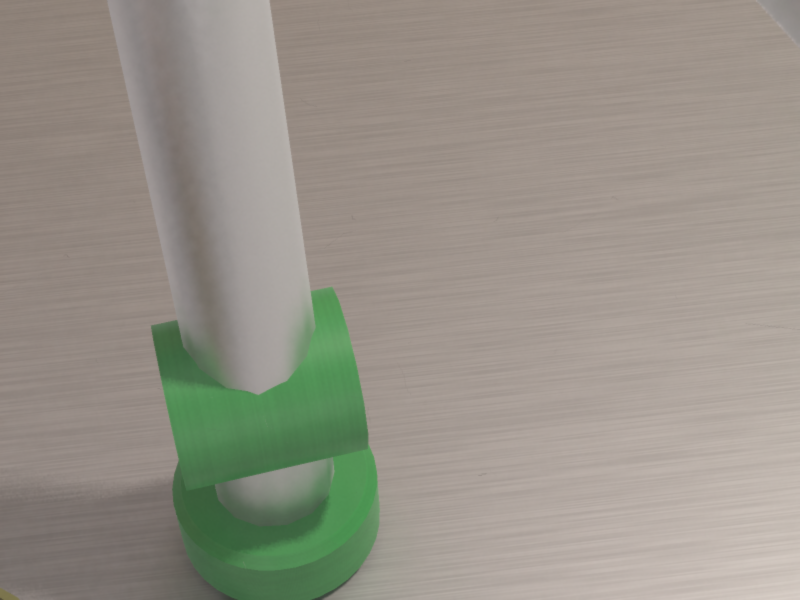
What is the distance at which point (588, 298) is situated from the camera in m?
0.70

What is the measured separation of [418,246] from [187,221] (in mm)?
256

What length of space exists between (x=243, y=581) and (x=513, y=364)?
0.536ft

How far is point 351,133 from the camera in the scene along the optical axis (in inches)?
30.62

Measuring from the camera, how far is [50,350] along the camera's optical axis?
0.69 meters

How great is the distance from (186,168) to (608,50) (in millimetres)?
400

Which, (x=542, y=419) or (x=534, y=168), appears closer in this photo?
(x=542, y=419)

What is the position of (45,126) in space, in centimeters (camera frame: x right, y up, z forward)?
(-18.2, 8.9, 78.8)

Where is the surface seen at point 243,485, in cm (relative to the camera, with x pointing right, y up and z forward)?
(-5.8, -6.9, 56.9)

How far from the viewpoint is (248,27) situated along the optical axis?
1.456ft

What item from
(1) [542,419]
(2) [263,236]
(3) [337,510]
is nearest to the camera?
(2) [263,236]

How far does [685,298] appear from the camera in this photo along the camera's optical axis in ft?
2.30

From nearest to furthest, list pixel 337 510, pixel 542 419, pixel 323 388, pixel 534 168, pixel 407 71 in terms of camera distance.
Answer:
pixel 323 388 < pixel 337 510 < pixel 542 419 < pixel 534 168 < pixel 407 71

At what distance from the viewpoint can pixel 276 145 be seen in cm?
47.5

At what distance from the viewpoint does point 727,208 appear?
2.415 feet

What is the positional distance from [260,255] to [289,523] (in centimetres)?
13.9

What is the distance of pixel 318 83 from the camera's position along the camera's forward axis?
31.62 inches

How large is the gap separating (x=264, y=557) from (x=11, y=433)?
0.15m

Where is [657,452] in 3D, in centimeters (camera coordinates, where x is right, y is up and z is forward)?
(10.9, -6.4, 64.6)

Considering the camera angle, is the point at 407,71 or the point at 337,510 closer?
the point at 337,510

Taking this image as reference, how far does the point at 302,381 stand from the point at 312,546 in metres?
0.08

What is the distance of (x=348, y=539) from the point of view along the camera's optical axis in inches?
23.13
